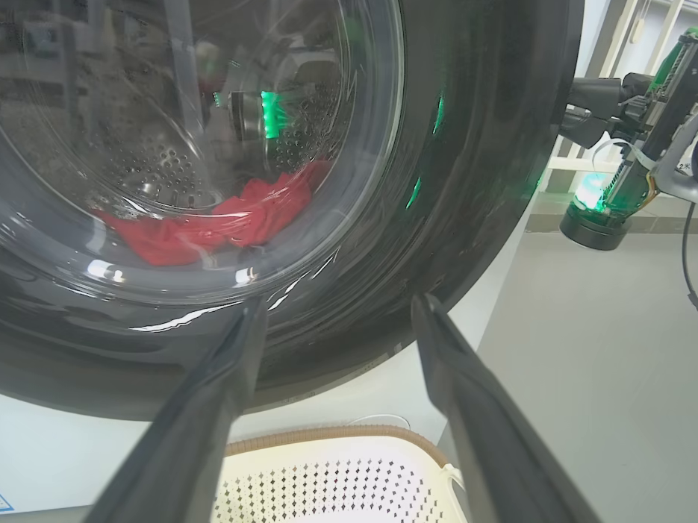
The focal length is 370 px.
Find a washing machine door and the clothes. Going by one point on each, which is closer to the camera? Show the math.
Washing machine door: at (481, 172), depth ~ 25.0 cm
Clothes: at (219, 224), depth ~ 33.3 cm
Compare the depths: 25.0 < 33.3
Answer: washing machine door
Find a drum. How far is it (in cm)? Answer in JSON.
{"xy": [159, 165], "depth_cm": 31.0}
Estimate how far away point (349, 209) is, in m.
0.298
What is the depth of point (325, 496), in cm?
43.8
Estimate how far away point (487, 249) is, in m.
0.276
